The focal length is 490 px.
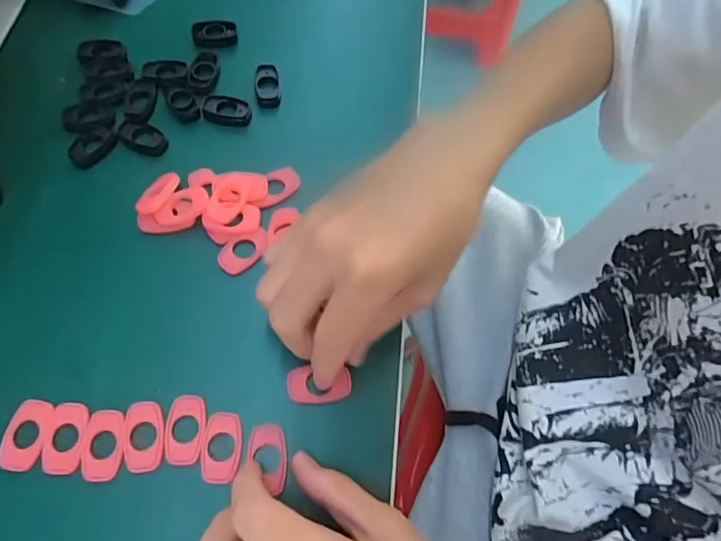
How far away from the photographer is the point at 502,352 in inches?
17.62

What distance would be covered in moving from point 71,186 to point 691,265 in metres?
0.36

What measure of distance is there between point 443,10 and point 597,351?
1.23 meters

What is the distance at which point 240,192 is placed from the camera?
0.927ft

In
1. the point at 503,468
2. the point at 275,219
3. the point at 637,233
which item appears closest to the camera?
the point at 275,219

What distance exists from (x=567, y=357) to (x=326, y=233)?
0.790 ft

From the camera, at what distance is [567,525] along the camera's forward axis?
1.077 feet

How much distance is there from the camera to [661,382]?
31.9cm

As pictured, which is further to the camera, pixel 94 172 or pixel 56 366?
pixel 94 172

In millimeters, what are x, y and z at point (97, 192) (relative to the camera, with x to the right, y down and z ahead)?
(-159, -47, 285)

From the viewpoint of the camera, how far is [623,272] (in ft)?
1.10

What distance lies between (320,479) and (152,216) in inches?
6.66

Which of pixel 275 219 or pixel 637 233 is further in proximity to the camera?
pixel 637 233

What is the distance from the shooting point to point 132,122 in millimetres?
301

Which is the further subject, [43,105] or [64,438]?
[43,105]

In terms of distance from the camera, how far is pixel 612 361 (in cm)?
34.9

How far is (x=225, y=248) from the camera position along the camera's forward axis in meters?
0.28

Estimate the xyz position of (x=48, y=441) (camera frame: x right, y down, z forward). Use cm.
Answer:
(-15.0, 8.2, 22.4)

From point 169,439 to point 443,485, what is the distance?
0.824 ft

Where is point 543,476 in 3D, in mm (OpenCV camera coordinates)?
(122, 139, 337)

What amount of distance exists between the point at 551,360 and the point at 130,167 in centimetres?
31.8

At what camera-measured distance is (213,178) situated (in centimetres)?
29.0

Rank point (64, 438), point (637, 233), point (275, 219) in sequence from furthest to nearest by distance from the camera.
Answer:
point (637, 233)
point (275, 219)
point (64, 438)
